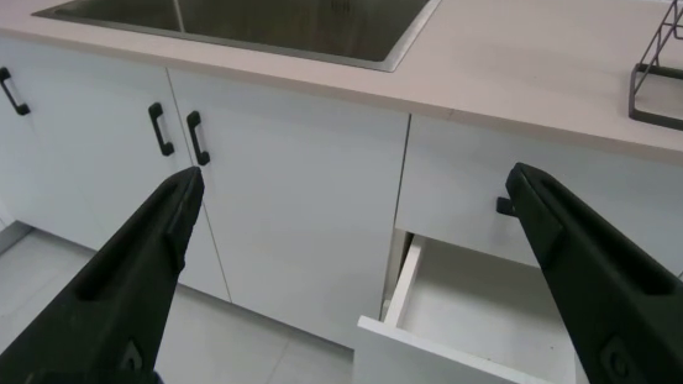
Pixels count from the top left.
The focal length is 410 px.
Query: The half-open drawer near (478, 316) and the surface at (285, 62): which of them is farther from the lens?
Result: half-open drawer near (478, 316)
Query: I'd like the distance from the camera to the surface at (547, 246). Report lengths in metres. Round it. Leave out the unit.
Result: 0.11
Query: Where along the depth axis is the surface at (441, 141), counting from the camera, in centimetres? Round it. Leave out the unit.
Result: 53
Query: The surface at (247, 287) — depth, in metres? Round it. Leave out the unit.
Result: 0.92
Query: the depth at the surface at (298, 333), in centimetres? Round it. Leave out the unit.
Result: 104
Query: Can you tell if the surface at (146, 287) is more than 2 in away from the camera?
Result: Yes.
